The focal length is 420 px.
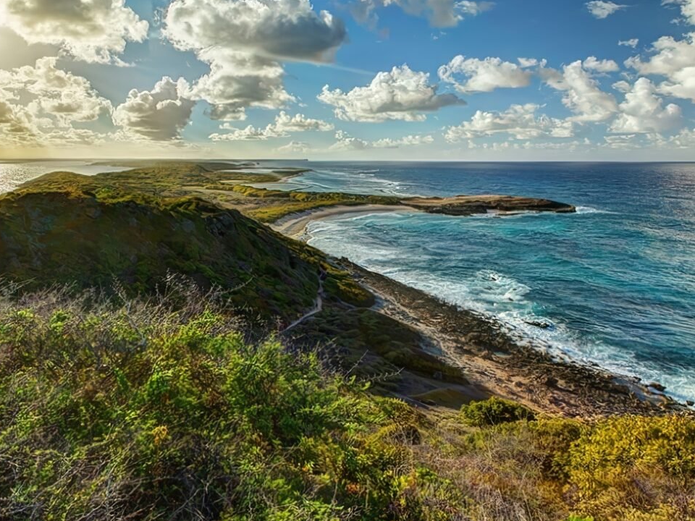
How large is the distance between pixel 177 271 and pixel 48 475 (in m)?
21.5

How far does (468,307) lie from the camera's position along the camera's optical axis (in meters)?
34.5

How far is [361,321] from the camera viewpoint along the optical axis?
1090 inches

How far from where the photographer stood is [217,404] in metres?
6.47

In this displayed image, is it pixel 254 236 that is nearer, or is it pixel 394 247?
pixel 254 236

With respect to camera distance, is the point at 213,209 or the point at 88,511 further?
the point at 213,209

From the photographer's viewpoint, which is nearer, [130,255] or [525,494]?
[525,494]

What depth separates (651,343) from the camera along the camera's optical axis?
28948 mm

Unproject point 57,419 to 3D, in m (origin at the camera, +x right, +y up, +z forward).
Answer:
(-3.67, -2.00, 4.99)

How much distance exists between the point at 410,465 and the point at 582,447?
16.7 feet

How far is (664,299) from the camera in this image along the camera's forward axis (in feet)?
119

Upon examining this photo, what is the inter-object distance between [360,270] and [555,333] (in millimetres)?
18416

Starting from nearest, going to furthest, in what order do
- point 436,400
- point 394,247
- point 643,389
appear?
1. point 436,400
2. point 643,389
3. point 394,247

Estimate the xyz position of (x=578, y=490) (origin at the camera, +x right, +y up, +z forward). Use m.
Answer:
(4.25, -4.31, 8.60)

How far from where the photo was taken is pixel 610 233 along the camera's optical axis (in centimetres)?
6493

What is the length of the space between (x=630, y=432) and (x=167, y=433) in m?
9.90

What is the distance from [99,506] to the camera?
390 centimetres

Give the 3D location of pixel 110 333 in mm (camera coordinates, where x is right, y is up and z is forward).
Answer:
(-4184, -1288, 6994)

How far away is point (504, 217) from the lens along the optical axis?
82.8m

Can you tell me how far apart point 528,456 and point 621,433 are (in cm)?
203

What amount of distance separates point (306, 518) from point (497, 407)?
13.3 meters

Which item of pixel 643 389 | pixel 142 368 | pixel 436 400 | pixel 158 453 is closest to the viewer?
pixel 158 453

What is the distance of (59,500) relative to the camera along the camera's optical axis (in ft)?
12.6
